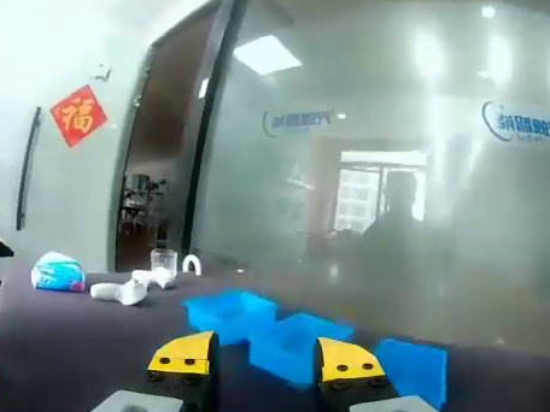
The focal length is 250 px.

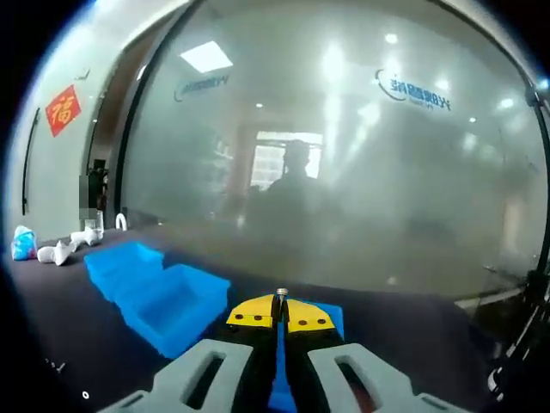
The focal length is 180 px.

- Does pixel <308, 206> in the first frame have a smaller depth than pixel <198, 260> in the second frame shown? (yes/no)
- No.
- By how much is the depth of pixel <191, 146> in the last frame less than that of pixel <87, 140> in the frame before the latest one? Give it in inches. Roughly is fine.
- 34in.
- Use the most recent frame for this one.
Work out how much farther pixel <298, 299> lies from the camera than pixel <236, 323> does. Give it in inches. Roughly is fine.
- Roughly 10in.
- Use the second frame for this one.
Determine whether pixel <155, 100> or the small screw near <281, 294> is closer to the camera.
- The small screw near <281, 294>.
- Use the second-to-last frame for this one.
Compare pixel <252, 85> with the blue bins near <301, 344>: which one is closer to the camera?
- The blue bins near <301, 344>.
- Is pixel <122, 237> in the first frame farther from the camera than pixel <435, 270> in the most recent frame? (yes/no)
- Yes.
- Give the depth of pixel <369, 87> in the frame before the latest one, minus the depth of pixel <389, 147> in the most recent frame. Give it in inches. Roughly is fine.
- 10in.
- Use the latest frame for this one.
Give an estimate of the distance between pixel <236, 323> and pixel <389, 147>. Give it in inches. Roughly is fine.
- Roughly 17in.
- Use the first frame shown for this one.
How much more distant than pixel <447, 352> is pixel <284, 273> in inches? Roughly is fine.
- Roughly 13in.
